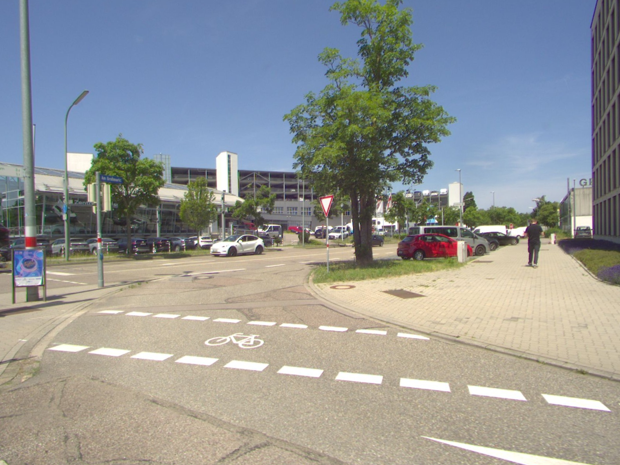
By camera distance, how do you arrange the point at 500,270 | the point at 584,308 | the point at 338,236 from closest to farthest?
the point at 584,308 < the point at 500,270 < the point at 338,236

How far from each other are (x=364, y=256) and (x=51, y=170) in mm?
49172

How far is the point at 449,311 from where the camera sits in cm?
793

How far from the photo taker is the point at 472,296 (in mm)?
9389

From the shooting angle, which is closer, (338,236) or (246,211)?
(246,211)

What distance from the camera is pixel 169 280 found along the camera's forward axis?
1350 cm

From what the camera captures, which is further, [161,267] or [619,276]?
[161,267]

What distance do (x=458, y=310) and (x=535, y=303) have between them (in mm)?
1878

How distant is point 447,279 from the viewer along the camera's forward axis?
12300mm

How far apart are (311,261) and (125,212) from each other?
14728 millimetres

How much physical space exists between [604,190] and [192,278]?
1529 inches

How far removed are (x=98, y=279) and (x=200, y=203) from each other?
2158cm

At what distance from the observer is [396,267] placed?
14815 millimetres

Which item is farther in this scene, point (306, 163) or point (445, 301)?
point (306, 163)

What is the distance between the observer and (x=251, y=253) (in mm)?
32379

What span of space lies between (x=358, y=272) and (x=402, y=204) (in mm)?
50246

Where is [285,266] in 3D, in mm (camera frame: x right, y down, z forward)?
(-1309, 1696, 20167)

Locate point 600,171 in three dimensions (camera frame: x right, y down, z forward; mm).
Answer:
(28491, -5765, 38482)

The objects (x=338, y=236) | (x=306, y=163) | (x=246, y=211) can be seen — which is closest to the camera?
(x=306, y=163)

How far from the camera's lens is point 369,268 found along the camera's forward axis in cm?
1497

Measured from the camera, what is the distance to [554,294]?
30.1 ft

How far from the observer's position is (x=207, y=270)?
17.4 metres

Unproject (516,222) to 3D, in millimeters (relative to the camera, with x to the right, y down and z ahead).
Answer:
(37512, -1775, 70912)
